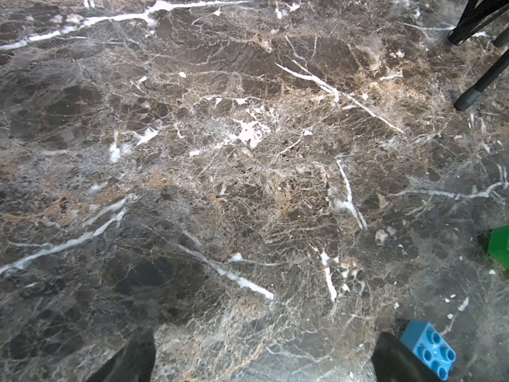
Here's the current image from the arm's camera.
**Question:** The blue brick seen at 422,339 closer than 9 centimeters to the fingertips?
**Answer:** No

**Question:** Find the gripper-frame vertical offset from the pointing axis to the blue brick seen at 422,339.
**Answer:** 9.1 centimeters down

